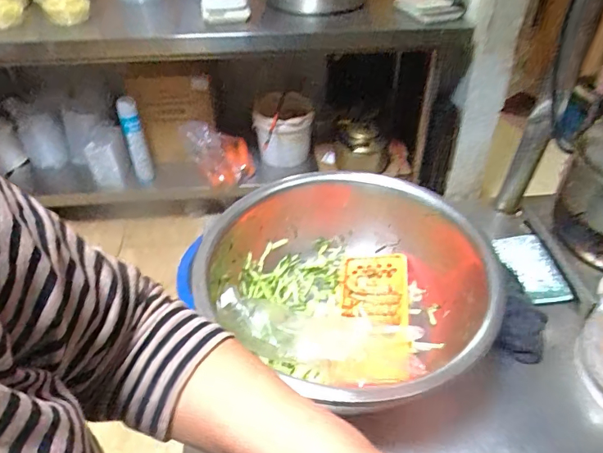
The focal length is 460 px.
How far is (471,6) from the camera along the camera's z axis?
1336 millimetres

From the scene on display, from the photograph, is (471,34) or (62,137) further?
(62,137)

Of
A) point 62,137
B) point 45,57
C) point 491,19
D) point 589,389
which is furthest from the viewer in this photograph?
point 62,137

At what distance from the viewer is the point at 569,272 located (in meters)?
0.643

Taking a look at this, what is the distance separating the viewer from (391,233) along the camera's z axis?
0.643 metres

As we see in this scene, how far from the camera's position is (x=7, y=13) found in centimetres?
140.8

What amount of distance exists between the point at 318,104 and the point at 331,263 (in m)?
1.345

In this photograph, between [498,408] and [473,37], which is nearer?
[498,408]

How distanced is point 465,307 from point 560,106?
1.035ft

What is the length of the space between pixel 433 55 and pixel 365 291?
1.151 meters

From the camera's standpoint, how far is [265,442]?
0.268 metres

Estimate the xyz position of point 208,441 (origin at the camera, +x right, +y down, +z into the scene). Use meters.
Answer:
(-0.059, 0.136, 0.292)

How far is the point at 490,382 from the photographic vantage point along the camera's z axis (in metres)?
0.552

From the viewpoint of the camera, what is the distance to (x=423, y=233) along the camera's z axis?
2.035 ft

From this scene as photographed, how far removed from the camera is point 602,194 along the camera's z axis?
1.929 feet

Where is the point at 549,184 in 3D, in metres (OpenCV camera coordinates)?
(0.422, -0.072, 0.782)

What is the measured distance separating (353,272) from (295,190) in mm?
141

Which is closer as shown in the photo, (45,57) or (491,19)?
(491,19)

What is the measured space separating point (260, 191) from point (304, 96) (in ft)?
4.463

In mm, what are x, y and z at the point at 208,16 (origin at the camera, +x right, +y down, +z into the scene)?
(-300, -674, 1479)

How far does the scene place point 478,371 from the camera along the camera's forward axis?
55.7 centimetres

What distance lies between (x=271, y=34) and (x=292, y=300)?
1.096 m

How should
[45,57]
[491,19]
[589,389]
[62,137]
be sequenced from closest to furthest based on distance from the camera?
[589,389] → [491,19] → [45,57] → [62,137]
